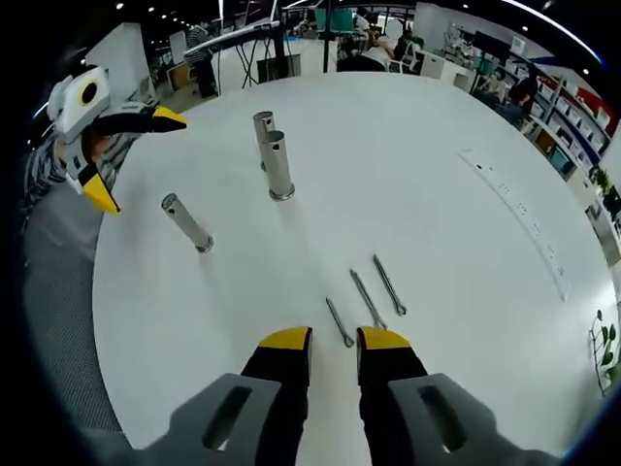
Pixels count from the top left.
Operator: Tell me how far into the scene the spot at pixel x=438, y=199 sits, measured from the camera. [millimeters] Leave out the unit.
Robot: 195
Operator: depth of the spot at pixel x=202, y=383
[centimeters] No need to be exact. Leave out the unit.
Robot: 10
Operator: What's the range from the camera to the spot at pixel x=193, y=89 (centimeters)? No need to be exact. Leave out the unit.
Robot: 274
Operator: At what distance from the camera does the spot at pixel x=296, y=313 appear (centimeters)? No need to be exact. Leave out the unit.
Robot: 14
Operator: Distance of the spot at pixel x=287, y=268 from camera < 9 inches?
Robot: yes
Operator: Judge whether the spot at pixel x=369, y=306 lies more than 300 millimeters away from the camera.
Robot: no
